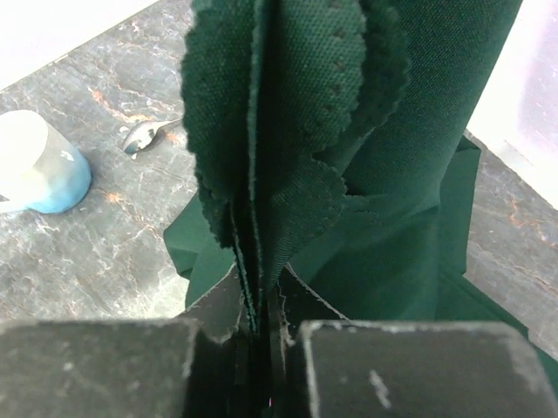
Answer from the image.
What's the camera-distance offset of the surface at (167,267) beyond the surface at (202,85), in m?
0.324 metres
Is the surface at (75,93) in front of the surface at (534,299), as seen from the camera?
Nope
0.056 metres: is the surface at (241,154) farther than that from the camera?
Yep
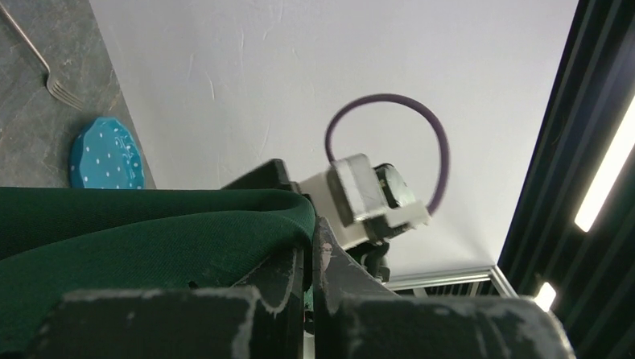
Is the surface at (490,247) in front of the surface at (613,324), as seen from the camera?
Yep
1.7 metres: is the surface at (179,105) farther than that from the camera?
Nope
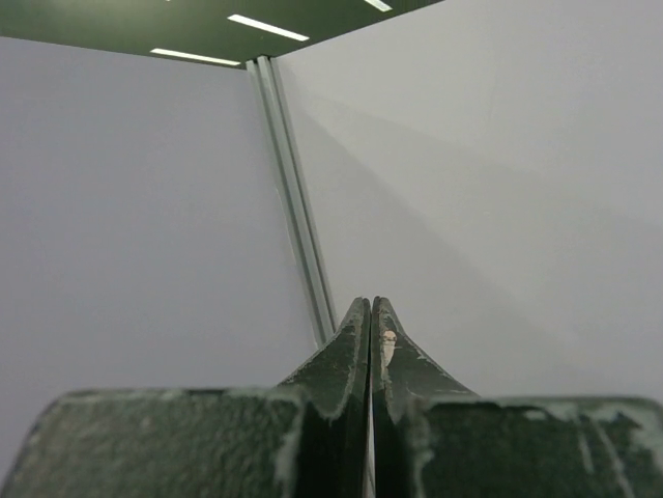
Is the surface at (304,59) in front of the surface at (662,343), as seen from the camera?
Nope
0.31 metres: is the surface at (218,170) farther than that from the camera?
Yep
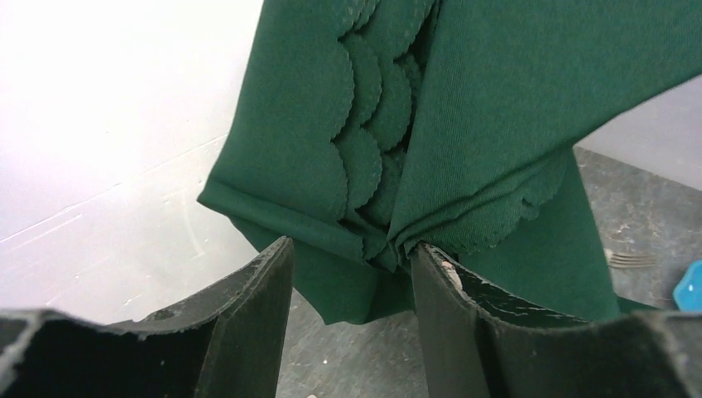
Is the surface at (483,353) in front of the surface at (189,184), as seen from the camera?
Yep
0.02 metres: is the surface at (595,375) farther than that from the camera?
Yep
